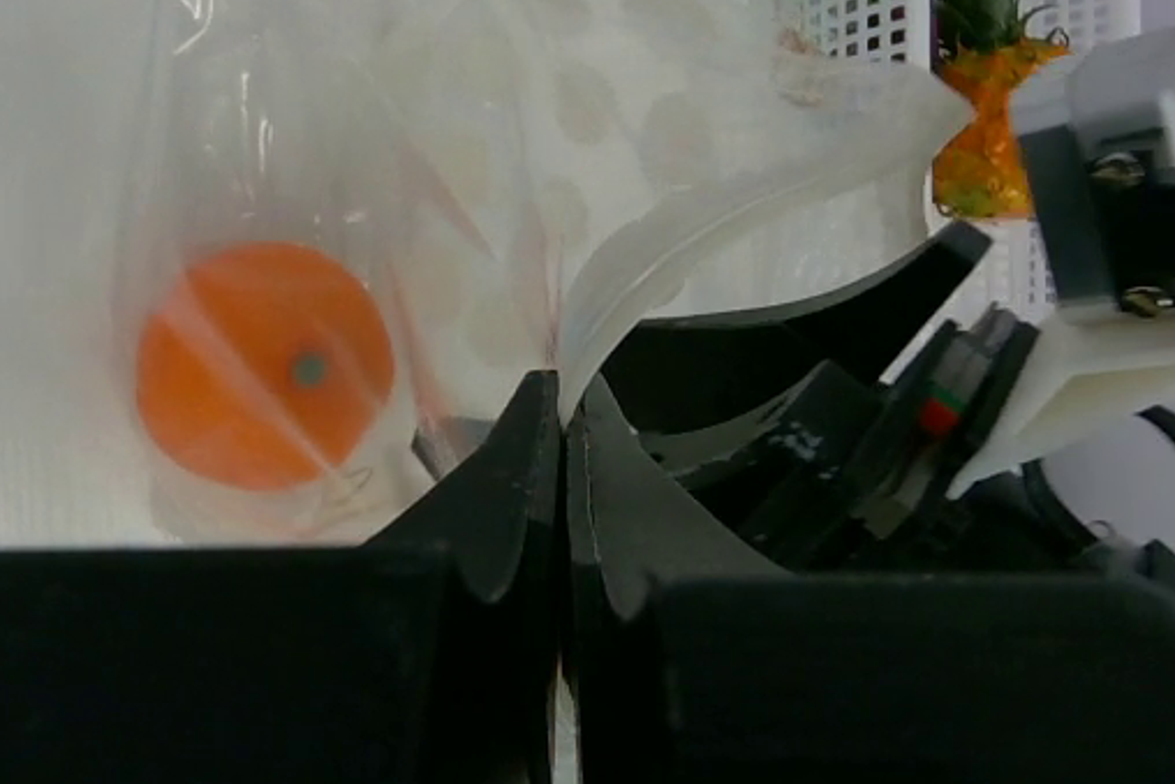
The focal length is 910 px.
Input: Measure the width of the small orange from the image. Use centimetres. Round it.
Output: 8 cm
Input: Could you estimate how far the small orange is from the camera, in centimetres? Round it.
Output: 30 cm
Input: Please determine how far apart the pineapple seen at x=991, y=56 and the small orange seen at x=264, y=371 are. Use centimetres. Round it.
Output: 43 cm
